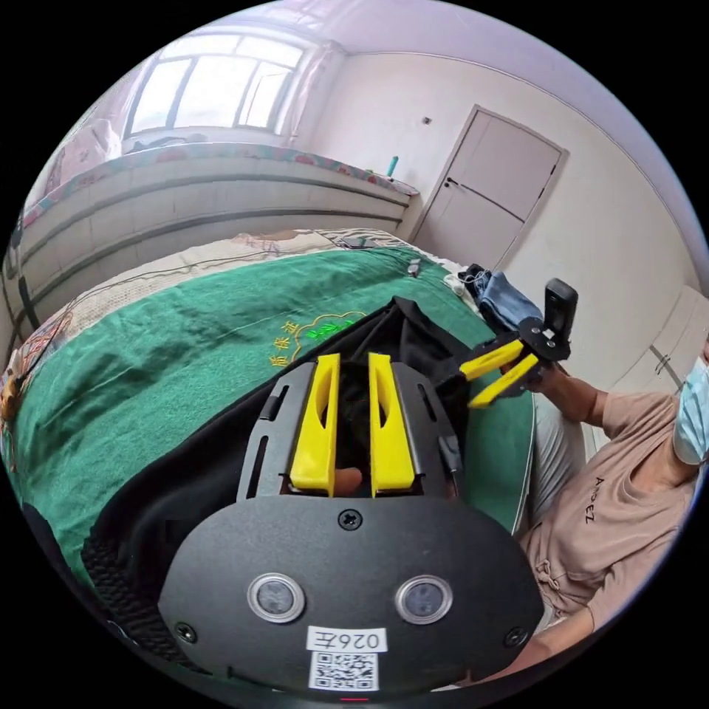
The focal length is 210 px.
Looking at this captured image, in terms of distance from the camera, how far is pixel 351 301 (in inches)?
19.34

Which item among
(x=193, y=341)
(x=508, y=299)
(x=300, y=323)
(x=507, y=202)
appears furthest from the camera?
(x=507, y=202)

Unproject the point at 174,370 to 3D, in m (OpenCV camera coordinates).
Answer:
(-0.279, 0.014, 0.244)

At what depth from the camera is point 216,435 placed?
0.648 feet

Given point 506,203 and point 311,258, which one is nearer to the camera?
point 311,258

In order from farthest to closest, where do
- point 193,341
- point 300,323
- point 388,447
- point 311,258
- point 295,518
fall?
point 311,258 → point 300,323 → point 193,341 → point 388,447 → point 295,518

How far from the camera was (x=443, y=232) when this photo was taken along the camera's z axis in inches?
86.10

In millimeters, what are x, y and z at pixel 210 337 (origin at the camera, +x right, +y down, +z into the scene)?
(-248, -40, 297)

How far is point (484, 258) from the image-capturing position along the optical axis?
2073mm

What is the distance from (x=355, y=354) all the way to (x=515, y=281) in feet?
8.76

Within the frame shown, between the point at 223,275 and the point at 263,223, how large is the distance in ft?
3.65

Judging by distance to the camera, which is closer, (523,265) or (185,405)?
(185,405)

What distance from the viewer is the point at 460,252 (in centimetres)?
220.7

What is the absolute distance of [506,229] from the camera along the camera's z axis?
172.9 centimetres

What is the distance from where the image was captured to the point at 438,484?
0.06m

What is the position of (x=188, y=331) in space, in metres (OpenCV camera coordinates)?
(-0.286, -0.049, 0.281)

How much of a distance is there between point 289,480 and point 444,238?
114.41 inches

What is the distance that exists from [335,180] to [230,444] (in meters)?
1.86

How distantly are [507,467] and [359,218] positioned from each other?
7.419ft

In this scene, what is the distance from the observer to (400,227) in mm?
2438

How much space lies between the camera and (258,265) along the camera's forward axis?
17.78 inches

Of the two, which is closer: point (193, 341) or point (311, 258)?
point (193, 341)

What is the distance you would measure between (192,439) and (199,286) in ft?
1.06
